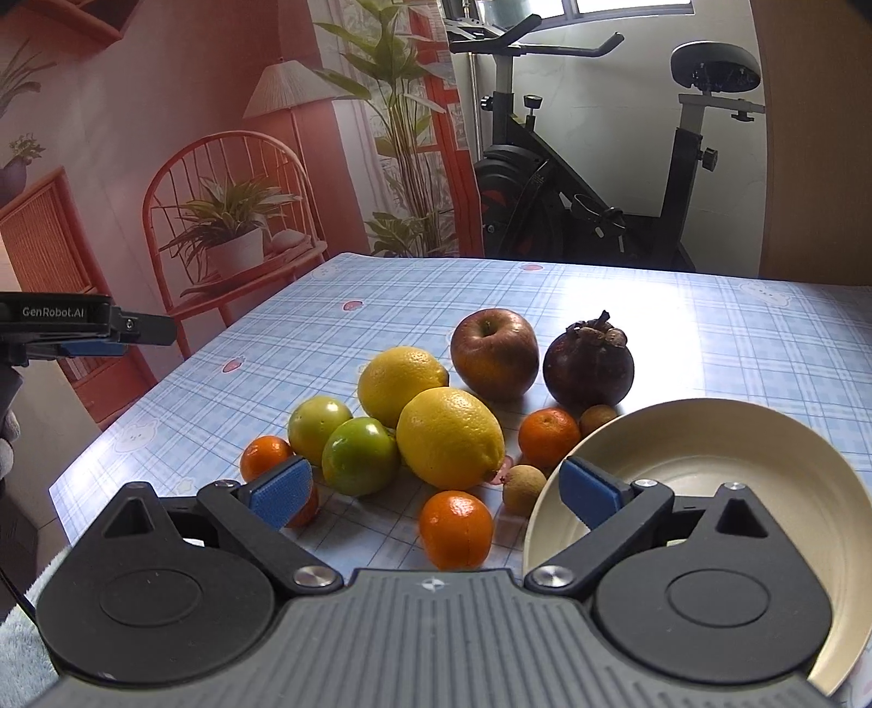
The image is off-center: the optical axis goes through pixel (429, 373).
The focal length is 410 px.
**Question:** From the gripper camera's point of view, where exactly is the red apple? Please answer with x, y, z in m using the axes x right, y down, z forward.
**Answer:** (0.042, -0.006, 0.258)

**Question:** With the camera at the origin and axes x right, y down, z forward, what are the coordinates of the dark mangosteen in m?
**Answer:** (0.095, -0.001, 0.229)

